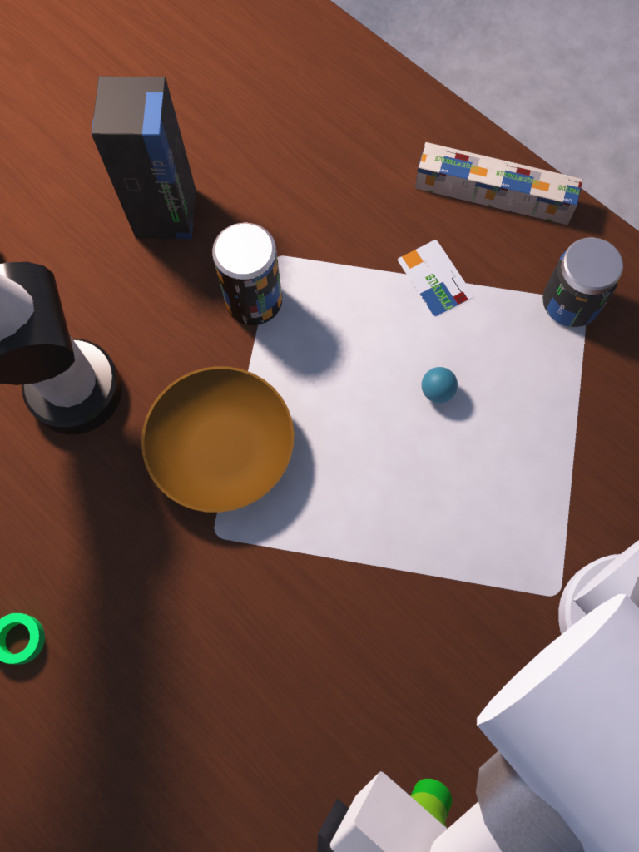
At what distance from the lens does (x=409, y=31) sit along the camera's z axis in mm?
2296

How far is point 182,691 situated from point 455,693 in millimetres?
276

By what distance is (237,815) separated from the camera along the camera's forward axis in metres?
0.84

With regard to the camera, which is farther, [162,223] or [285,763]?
[162,223]

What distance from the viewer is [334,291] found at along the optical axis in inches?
40.00

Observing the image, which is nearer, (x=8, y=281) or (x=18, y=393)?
(x=8, y=281)

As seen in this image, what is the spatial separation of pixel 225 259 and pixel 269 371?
149 mm

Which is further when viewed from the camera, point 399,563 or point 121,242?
point 121,242

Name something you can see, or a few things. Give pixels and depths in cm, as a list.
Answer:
- box [497,183]: 100.7 cm
- ball [439,384]: 93.7 cm

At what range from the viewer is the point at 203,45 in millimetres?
1129

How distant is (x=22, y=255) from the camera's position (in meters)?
1.04

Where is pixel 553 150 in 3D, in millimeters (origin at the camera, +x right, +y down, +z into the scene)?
(586, -690, 2175)

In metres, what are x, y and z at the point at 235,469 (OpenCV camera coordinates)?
(-0.091, 0.048, 0.947)

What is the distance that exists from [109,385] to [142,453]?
8.9cm

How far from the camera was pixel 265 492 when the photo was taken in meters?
0.90

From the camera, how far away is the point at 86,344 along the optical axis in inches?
37.92

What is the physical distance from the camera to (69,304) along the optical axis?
40.06 inches

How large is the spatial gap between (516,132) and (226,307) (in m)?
1.46
